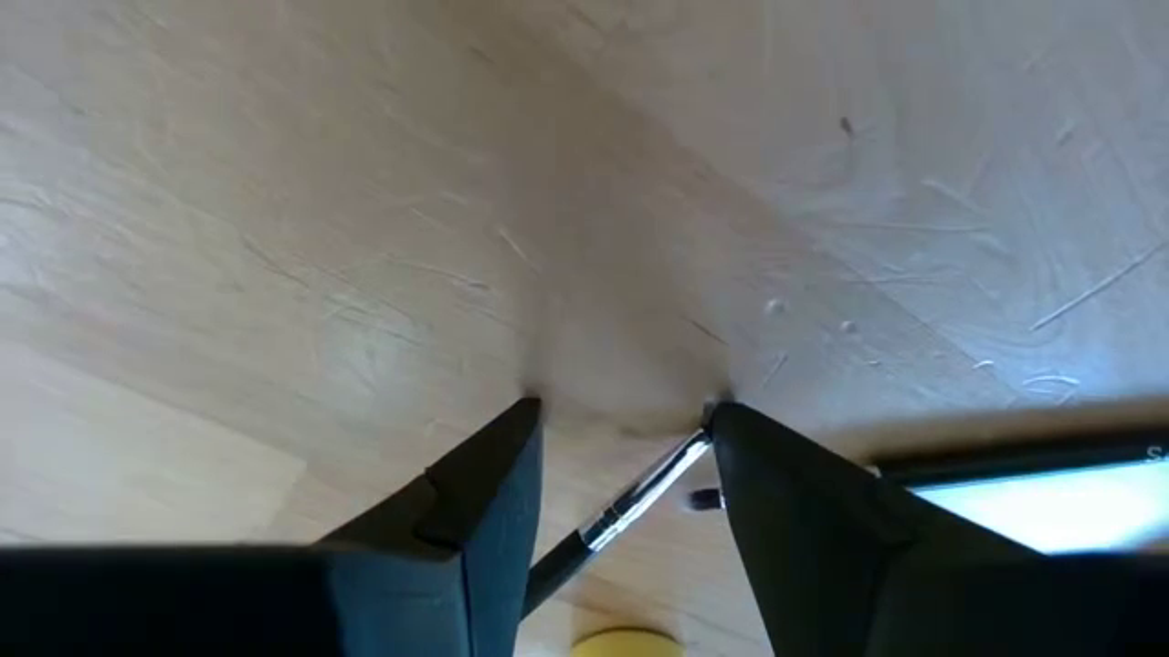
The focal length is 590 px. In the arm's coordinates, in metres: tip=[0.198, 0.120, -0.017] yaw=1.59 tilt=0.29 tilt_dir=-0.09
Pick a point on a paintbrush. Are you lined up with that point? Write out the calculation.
Paintbrush: at (621, 508)
Spot straight below the gripper: (639, 424)
Error right in the picture ≈ -0.001 m
Error up in the picture ≈ -0.022 m
Picture right, in the arm's axes = (cos(yaw), sin(yaw)) = (cos(1.59), sin(1.59)) = (-0.019, 1.000)
Picture up, in the arm's axes = (-sin(yaw), cos(yaw)) = (-1.000, -0.019)
Move = error right * picture right + error up * picture up = -0.001 * (-0.019, 1.000) + (-0.022) * (-1.000, -0.019) = (0.022, -0.001) m
Target = tip + move = (0.198, 0.120) + (0.022, -0.001) = (0.220, 0.119) m
Length of the move = sqrt(0.022^2 + (-0.001)^2) = 0.022 m
Lined up (within 0.02 m)? 0.022 >= 0.02, so no
